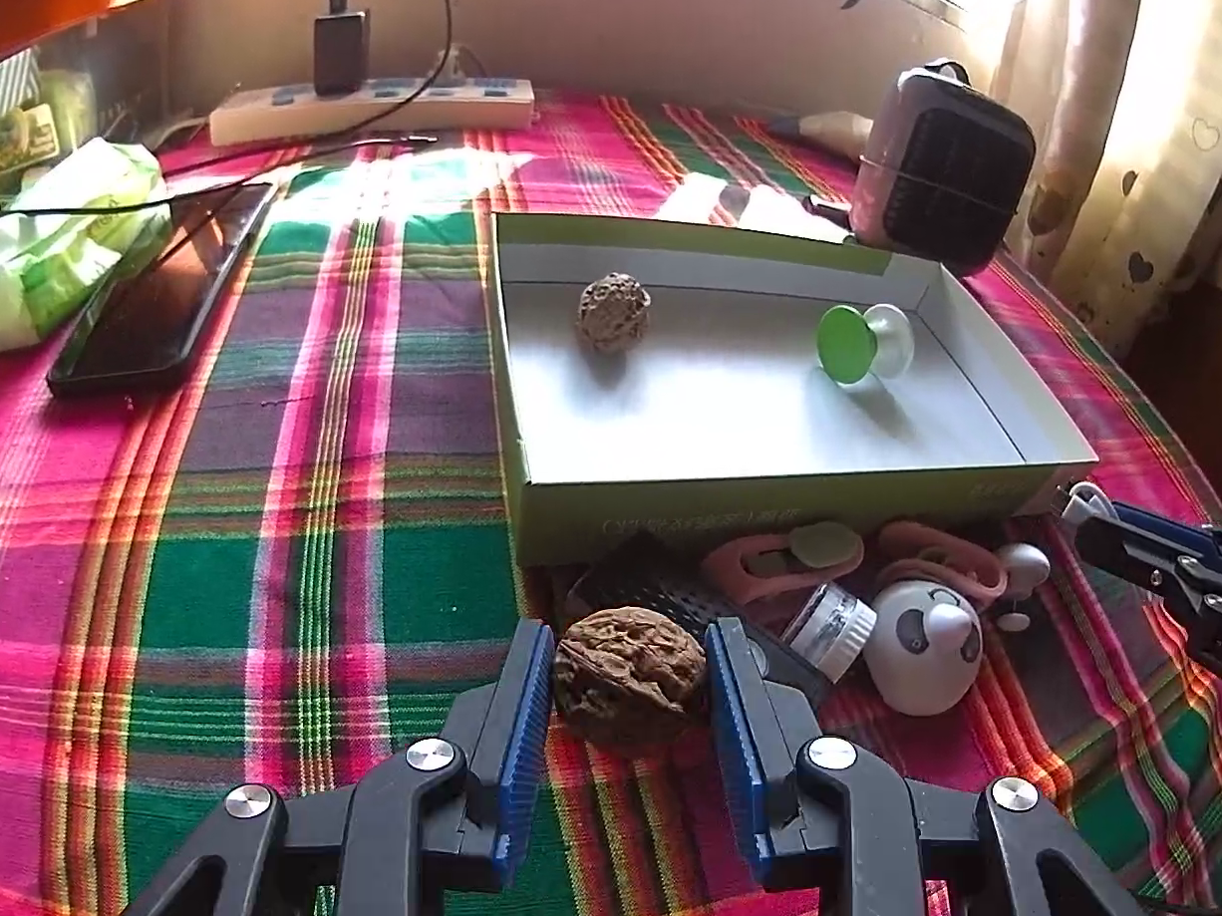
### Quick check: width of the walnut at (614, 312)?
approximately 2.6 cm

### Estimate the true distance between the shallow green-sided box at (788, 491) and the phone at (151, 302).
approximately 27.0 cm

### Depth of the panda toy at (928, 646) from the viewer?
approximately 15.5 cm

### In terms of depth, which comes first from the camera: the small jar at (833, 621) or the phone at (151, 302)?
the small jar

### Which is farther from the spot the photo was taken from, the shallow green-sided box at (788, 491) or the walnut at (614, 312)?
the walnut

